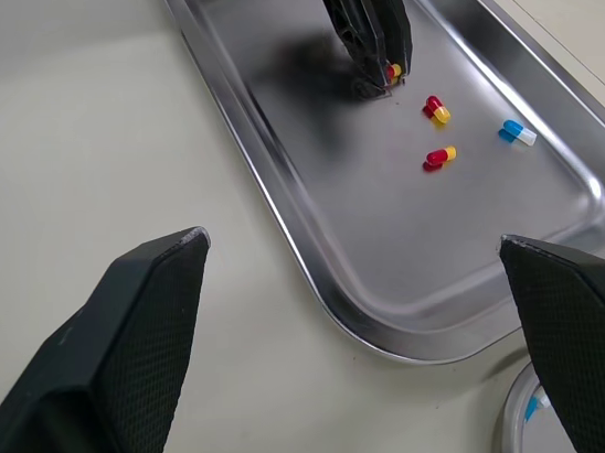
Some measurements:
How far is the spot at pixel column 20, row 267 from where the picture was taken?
Around 7.1 inches
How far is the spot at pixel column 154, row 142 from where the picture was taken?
Around 8.6 inches
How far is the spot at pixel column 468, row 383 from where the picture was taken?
Around 6.9 inches
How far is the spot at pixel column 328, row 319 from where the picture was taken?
Around 7.2 inches
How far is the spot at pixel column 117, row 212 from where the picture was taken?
Around 7.8 inches
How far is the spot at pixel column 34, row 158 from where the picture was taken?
Around 8.2 inches
